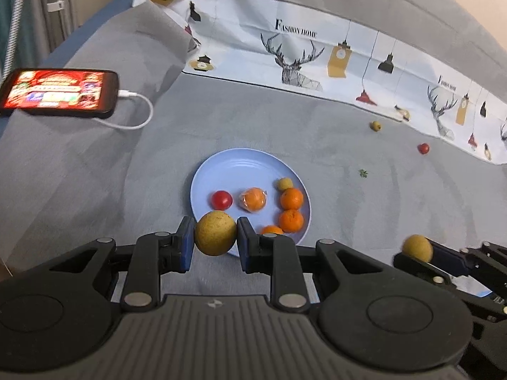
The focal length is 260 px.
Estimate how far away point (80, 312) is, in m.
0.050
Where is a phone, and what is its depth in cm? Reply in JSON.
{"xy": [40, 91], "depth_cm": 26.0}
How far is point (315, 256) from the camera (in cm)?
9.3
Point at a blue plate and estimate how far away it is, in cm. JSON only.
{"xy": [233, 170], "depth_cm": 44.7}
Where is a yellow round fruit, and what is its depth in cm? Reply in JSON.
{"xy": [417, 246], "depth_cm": 14.8}
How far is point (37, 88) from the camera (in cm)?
26.1
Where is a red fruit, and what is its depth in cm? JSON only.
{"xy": [221, 201], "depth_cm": 39.1}
